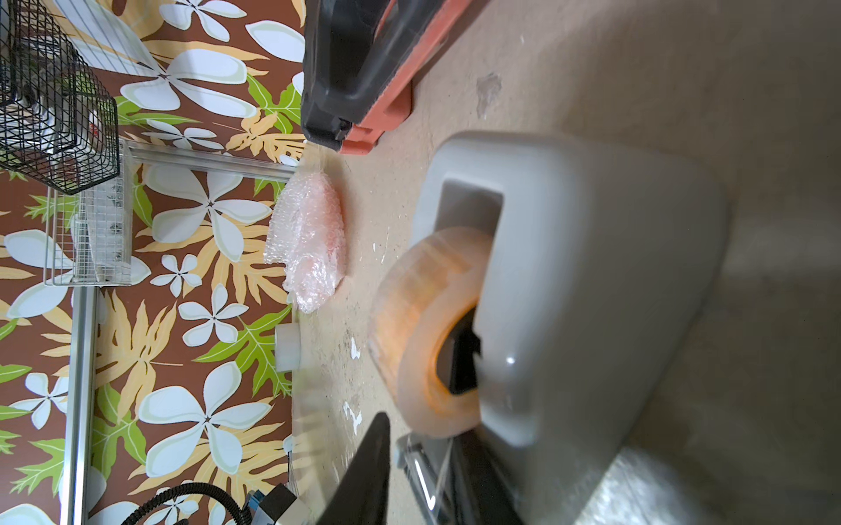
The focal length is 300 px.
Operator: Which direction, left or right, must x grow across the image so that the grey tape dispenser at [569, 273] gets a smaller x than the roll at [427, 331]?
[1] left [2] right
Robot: [1] left
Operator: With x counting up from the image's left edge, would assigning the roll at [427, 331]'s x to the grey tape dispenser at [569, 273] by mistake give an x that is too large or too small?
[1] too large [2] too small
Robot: [2] too small
